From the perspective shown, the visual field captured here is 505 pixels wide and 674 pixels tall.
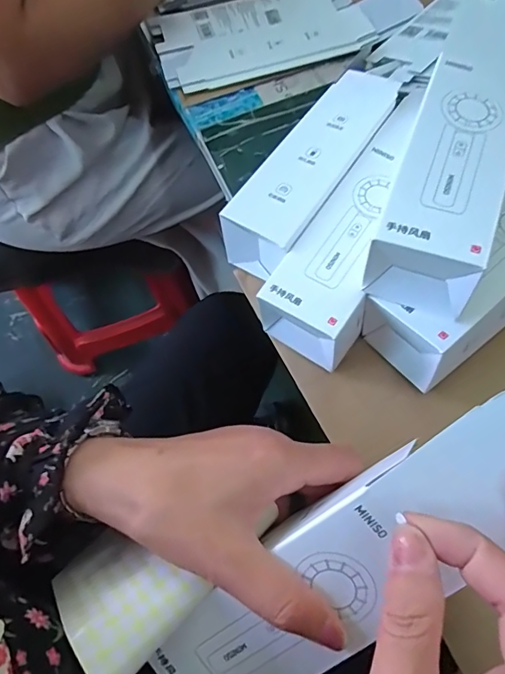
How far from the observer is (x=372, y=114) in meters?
0.374

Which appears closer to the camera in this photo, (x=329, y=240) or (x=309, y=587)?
(x=309, y=587)

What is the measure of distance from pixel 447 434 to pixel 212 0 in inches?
22.56

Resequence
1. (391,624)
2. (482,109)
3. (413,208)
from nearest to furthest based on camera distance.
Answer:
(391,624) → (413,208) → (482,109)

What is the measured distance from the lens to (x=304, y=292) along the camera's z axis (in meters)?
0.320

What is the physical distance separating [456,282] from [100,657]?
0.884 feet

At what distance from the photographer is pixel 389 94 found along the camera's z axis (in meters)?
0.382

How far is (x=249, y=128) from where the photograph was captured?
47.2 centimetres

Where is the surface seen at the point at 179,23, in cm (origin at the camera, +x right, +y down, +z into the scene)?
(-8.3, -35.8, 53.4)

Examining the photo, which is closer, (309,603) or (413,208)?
(309,603)

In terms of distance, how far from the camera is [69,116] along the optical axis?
621 mm

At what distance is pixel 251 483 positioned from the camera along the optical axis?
0.228 metres

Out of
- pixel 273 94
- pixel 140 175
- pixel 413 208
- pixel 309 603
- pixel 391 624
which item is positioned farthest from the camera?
pixel 140 175

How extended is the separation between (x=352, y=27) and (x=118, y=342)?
2.573 ft

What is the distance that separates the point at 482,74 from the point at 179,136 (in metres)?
0.452

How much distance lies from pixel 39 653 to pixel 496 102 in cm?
39.9

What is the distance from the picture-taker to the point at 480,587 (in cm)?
16.7

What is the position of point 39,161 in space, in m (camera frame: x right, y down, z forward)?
(-0.280, -0.230, 0.615)

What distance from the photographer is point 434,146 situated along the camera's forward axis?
28.9 cm

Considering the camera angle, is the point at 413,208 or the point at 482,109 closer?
the point at 413,208

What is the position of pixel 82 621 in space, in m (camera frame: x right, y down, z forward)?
(-0.083, 0.138, 0.225)

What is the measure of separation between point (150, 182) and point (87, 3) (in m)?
0.232

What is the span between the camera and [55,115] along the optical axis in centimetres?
59.5
